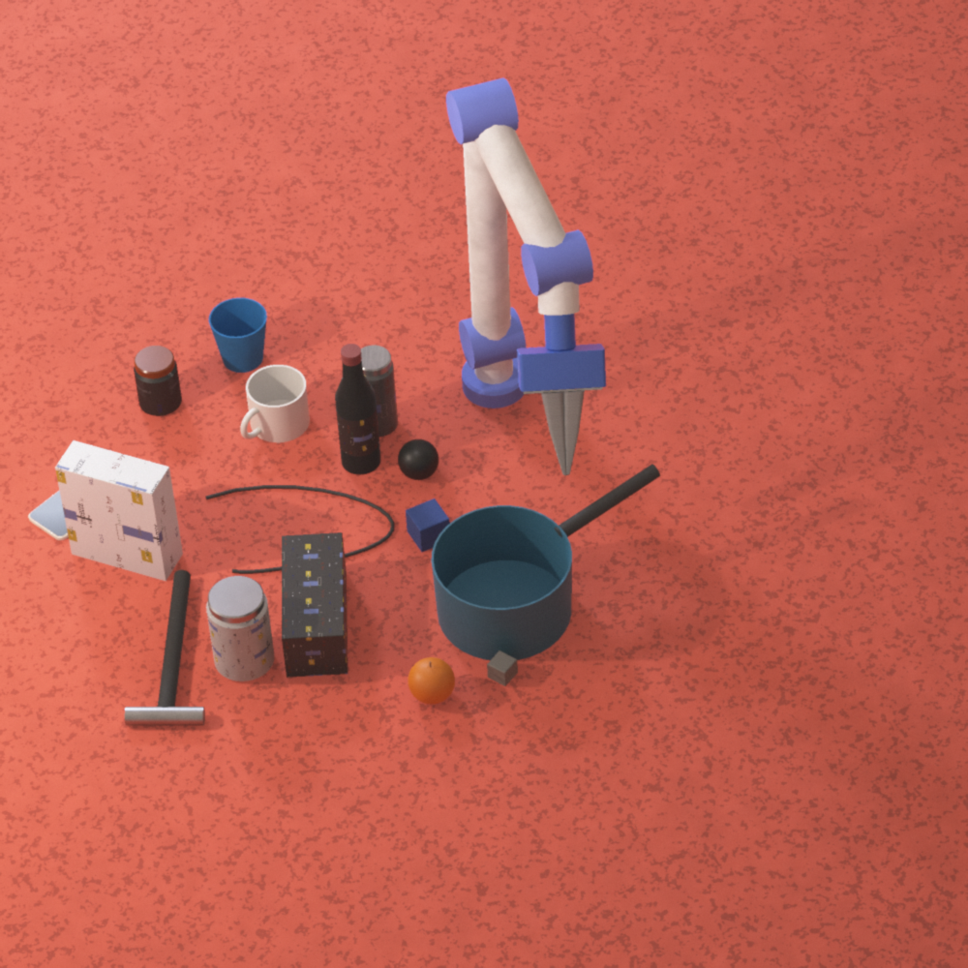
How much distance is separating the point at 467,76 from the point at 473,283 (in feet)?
2.626

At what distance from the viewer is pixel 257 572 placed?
486.5 centimetres

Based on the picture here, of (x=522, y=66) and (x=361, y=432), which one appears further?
(x=522, y=66)

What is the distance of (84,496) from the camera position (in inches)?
188.76

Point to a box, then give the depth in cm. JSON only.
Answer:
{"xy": [314, 605], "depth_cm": 470.7}

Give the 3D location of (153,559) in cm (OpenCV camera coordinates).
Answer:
(-48.0, 10.9, 483.7)

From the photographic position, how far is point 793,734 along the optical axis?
4622mm

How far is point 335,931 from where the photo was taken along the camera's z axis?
14.506 feet

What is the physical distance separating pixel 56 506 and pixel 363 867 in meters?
0.826

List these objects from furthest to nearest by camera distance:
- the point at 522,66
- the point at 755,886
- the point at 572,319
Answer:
the point at 522,66 > the point at 572,319 > the point at 755,886

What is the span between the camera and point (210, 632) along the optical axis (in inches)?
184.44

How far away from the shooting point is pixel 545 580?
4.832m

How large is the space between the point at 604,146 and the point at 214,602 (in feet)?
4.108

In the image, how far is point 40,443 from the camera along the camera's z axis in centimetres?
506.9

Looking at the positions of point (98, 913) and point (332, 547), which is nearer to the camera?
point (98, 913)

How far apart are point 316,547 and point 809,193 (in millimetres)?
1131

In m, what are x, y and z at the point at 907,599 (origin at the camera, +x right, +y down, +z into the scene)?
(0.608, 0.166, 4.785)

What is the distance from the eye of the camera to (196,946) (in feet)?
14.481
